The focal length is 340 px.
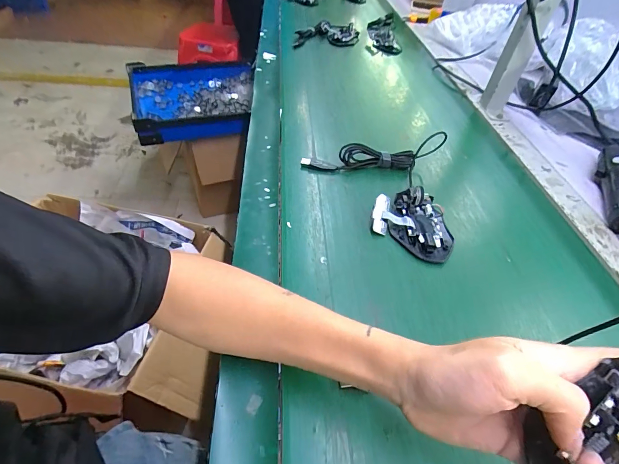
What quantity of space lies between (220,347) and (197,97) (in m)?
1.181

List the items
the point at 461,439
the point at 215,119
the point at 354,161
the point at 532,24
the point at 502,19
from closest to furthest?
the point at 461,439 → the point at 354,161 → the point at 532,24 → the point at 502,19 → the point at 215,119

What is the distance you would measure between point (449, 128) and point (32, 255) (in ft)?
2.458

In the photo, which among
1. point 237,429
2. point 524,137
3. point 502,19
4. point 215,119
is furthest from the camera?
point 215,119

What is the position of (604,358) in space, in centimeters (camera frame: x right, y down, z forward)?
(16.1, 6.9, 18.4)

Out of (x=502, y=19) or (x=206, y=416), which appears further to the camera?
(x=502, y=19)

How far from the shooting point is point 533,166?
1.806 feet

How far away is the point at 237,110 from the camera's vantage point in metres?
1.180

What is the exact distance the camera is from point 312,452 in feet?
0.826

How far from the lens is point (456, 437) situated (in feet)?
0.695

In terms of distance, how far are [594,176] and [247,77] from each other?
1.219 m

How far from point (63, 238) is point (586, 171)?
2.303 ft

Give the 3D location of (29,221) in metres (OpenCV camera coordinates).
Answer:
(-0.170, -0.006, 0.205)

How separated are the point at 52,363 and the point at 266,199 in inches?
22.59

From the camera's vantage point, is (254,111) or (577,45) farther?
(577,45)

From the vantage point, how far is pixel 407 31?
1022mm

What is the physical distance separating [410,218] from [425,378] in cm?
25.2

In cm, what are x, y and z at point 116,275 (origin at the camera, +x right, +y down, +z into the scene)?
(-13.9, 3.1, 24.3)

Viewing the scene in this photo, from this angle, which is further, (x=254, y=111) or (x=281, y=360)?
(x=254, y=111)

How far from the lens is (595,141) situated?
62.3 centimetres

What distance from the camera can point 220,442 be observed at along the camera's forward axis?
0.252 meters

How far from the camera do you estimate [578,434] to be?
6.57 inches

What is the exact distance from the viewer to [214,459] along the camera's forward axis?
0.245 meters
